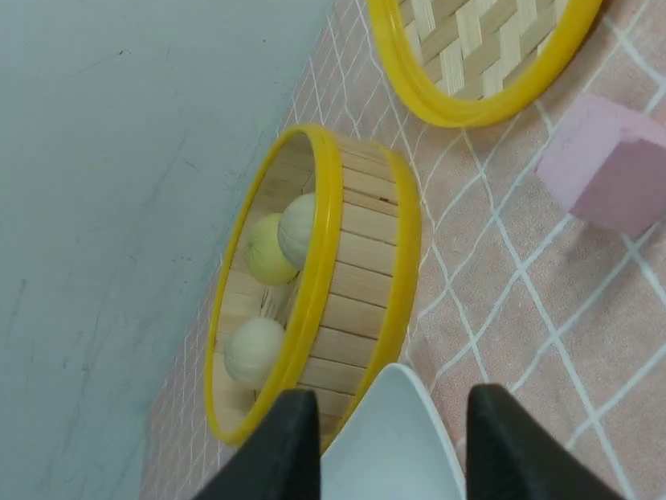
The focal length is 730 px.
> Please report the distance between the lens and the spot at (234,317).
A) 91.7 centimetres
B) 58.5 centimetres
B) 58.5 centimetres
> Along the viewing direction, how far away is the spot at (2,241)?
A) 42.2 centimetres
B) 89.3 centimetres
B) 89.3 centimetres
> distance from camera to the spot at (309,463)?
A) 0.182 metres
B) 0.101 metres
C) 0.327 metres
B) 0.101 metres
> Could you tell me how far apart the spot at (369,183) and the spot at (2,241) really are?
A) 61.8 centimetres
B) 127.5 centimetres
A) 61.8 centimetres
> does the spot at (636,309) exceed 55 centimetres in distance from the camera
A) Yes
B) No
B) No
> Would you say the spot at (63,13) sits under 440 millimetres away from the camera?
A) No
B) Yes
A) No
